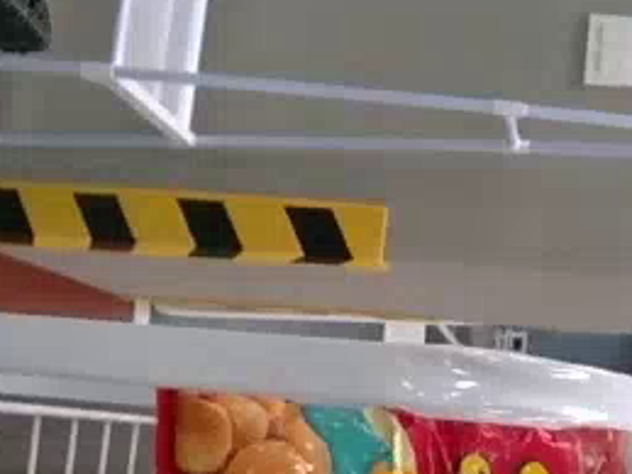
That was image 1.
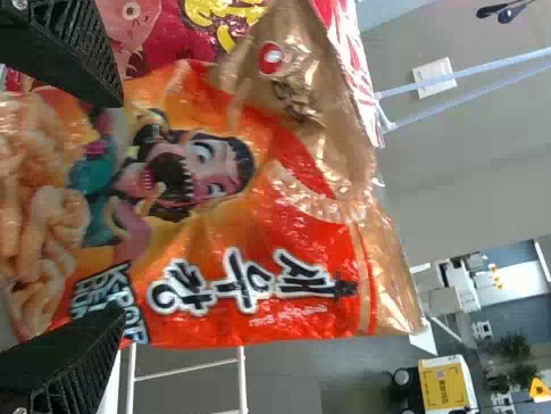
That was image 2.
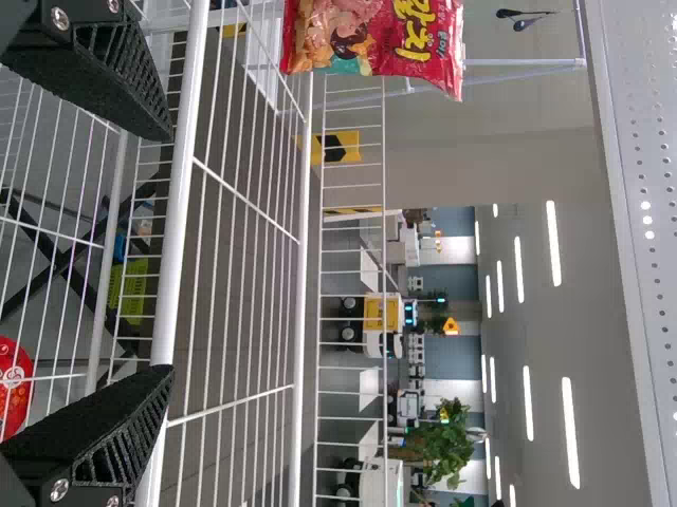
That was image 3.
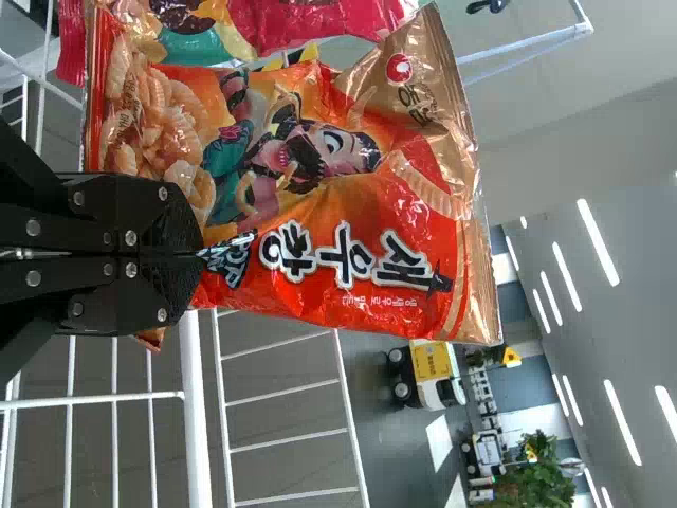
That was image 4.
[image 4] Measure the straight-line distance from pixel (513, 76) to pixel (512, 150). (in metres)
0.2 m or so.

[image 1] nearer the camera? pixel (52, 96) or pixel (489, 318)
It's pixel (52, 96).

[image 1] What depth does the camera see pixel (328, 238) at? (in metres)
1.6 m.

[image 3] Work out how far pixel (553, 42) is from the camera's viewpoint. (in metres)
1.6 m, roughly.

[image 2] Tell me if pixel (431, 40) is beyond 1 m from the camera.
Yes

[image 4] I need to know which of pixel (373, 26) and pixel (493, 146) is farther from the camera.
Pixel (493, 146), I'd say.

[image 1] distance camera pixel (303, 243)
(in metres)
1.6 m.

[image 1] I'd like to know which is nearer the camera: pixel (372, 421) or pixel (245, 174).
Should be pixel (372, 421).

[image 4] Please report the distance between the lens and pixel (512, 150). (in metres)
It's about 1.4 m away.

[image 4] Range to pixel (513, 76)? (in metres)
1.3 m or so.

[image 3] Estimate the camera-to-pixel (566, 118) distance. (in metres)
Maybe 1.5 m.

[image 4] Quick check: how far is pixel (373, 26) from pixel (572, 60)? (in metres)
About 1.3 m.

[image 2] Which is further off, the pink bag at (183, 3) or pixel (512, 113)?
Pixel (512, 113) is farther.

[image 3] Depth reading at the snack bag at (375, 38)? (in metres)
Around 0.5 m.

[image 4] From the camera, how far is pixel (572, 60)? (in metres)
The depth is 1.3 m.

